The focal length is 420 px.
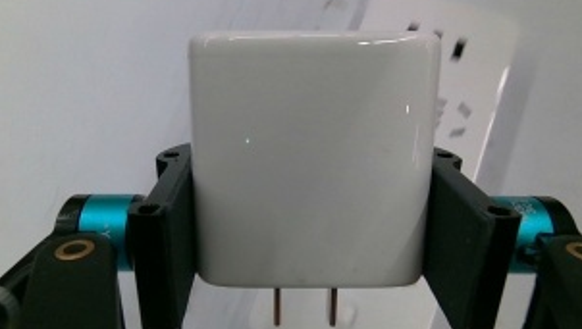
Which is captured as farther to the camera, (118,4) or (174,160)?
(118,4)

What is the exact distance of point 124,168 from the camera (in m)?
0.258

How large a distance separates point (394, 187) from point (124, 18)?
261 mm

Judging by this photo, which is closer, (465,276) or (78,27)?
(465,276)

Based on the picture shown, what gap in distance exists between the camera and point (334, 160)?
0.084m

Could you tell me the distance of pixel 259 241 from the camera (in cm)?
8.7

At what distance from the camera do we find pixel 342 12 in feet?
0.921

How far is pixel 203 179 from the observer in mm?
85

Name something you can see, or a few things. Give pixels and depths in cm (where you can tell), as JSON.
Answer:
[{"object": "power strip", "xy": [446, 85]}, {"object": "white plug adapter", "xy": [311, 156], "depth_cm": 8.4}]

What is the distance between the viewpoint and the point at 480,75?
0.238 m

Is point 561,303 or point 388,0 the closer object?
point 561,303

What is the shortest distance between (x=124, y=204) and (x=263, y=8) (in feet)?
0.763

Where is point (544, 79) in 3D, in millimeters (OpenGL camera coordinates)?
(156, 52, -268)

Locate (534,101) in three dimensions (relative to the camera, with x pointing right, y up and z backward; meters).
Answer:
(0.149, 0.039, -0.265)

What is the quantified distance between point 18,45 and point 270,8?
17.7cm

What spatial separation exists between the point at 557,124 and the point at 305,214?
238mm

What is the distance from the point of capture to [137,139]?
10.31 inches

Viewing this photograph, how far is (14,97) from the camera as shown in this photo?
270mm
